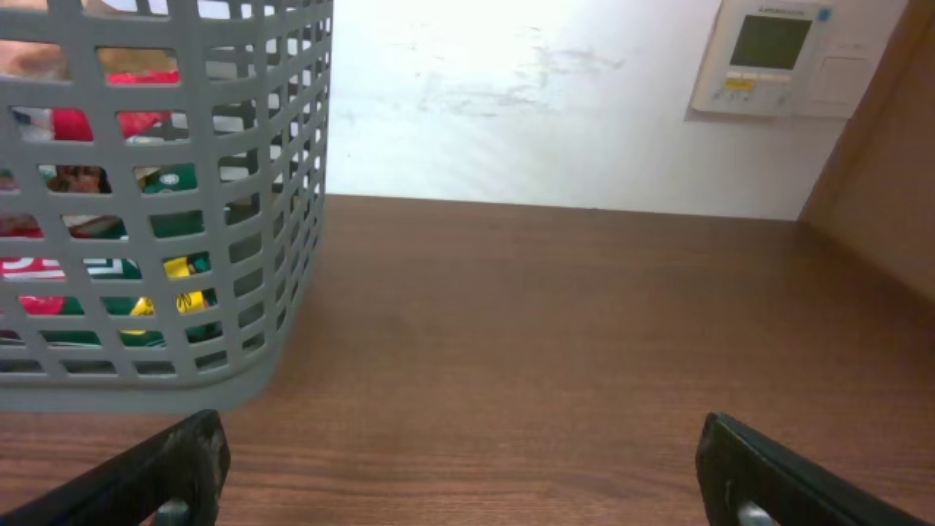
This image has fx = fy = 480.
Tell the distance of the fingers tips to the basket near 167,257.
18.9 centimetres.

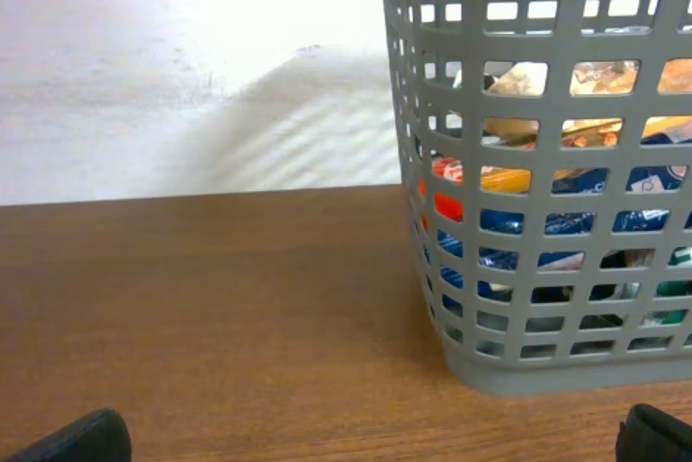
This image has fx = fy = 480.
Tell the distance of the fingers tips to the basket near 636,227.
19.2 centimetres.

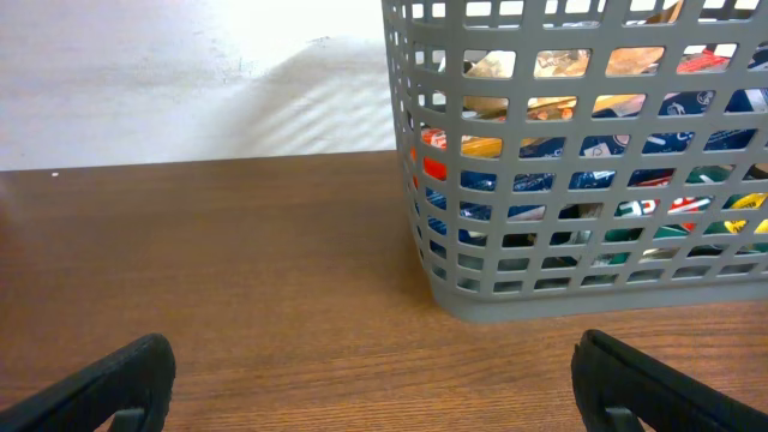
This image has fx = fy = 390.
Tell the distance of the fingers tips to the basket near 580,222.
19.7 centimetres.

